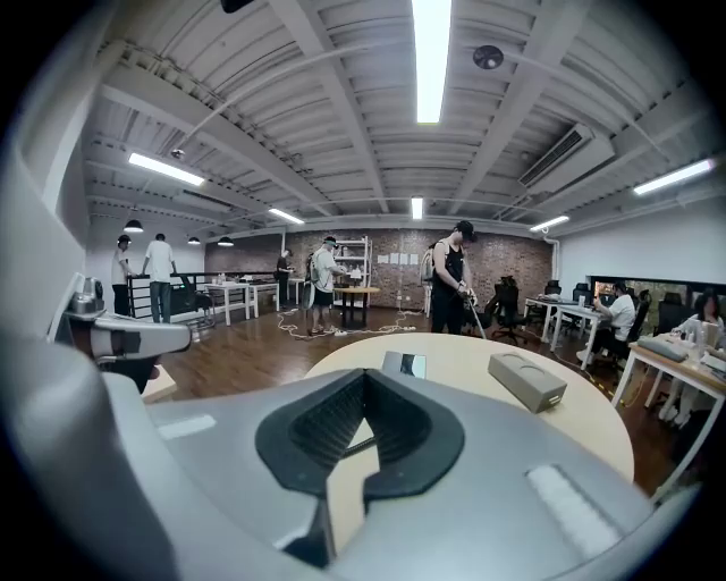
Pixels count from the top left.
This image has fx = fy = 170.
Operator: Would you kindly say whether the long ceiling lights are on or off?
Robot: The long ceiling lights are on.
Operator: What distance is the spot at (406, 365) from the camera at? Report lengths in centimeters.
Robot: 43 centimetres
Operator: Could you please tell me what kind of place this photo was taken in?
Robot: An open office or workshop
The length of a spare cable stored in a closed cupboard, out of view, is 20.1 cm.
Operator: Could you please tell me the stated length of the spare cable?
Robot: 20.1 cm
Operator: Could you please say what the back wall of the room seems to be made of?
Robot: Brick
